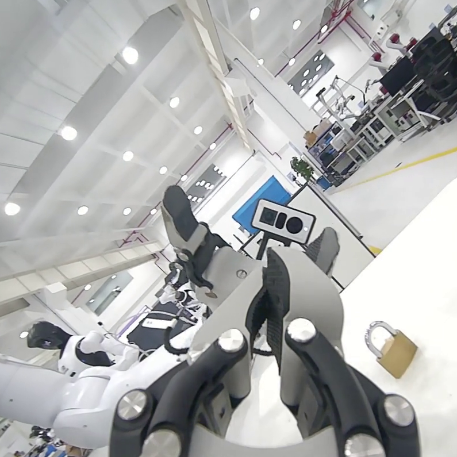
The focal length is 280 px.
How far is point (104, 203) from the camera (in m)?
4.862
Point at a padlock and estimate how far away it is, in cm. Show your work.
Position in the image: (399, 349)
Edge pixels: (377, 360), (402, 332)
Apparent span = sqrt((402 - 377)^2 + (360 - 332)^2) = 38 px
Actual span ≈ 4.1 cm
Depth = focal length * actual span / apparent span = 280 * 4.1 / 38 = 30.2 cm
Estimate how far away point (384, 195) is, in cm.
333.5
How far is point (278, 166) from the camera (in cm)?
586.6
